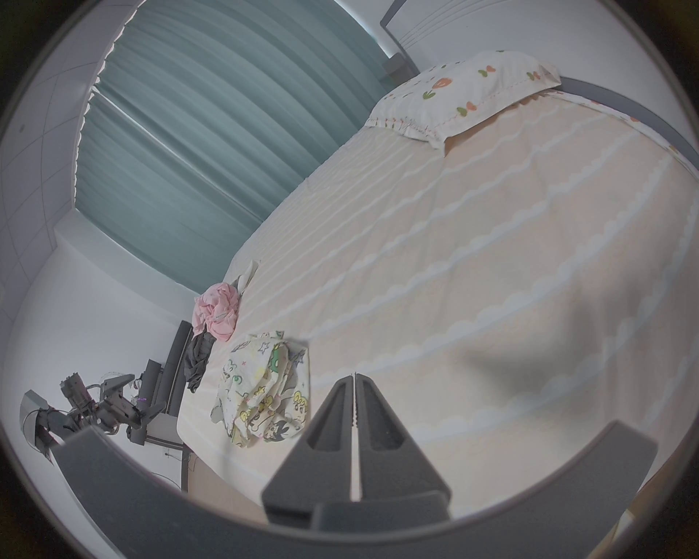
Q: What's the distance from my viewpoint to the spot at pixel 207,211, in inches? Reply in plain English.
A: In camera coordinates, the spot at pixel 207,211 has a depth of 57.9 in.
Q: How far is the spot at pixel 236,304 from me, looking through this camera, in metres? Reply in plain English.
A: Relative to the camera, the spot at pixel 236,304 sits at a depth of 0.668 m.
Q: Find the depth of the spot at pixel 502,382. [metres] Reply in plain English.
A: In camera coordinates, the spot at pixel 502,382 has a depth of 0.111 m.
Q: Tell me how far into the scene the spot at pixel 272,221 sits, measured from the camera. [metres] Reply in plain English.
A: Seen from the camera, the spot at pixel 272,221 lies at a depth of 1.088 m.
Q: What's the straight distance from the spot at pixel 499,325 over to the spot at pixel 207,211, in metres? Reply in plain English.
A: The distance separating the spot at pixel 499,325 and the spot at pixel 207,211 is roughly 2.107 m.
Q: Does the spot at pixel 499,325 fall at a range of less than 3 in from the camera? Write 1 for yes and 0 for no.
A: 0
